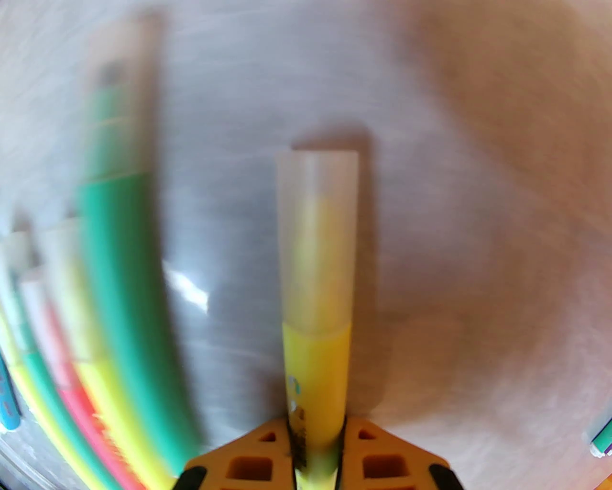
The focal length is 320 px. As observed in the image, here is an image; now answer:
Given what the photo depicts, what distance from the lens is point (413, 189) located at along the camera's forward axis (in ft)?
0.221

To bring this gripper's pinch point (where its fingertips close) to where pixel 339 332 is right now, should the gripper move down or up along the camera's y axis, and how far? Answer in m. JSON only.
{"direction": "up", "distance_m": 0.034}

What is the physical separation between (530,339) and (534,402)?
0.040 m

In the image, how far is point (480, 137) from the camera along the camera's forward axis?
2.48 inches

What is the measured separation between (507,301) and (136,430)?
0.118m

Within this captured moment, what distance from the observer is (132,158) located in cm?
6.2

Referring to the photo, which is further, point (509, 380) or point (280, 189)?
point (509, 380)

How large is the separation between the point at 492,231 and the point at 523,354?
49 millimetres

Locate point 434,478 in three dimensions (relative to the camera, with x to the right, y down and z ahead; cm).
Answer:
(2.9, 5.0, 5.7)

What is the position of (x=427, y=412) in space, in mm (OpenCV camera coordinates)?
(39, 49, 92)

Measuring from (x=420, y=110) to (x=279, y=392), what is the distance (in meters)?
0.081

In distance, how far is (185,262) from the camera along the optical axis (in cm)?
7.2

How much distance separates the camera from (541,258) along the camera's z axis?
2.92 inches

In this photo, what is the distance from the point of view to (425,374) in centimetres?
8.6

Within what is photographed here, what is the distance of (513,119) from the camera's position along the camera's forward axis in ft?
0.200

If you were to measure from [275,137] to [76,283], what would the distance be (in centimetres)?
6.0

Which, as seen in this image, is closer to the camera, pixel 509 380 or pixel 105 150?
pixel 105 150

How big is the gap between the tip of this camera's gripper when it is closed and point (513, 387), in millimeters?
72

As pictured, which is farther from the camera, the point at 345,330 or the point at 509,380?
the point at 509,380

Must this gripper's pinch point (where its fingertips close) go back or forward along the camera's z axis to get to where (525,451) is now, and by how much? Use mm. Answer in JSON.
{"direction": "forward", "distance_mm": 21}

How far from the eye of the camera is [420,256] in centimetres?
7.3

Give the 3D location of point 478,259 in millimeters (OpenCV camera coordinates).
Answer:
(43, -1, 74)

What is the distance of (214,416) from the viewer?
0.089m

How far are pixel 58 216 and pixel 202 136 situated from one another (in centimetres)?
4.8

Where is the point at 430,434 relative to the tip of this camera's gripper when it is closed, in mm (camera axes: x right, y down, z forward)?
(41, 12, 6)
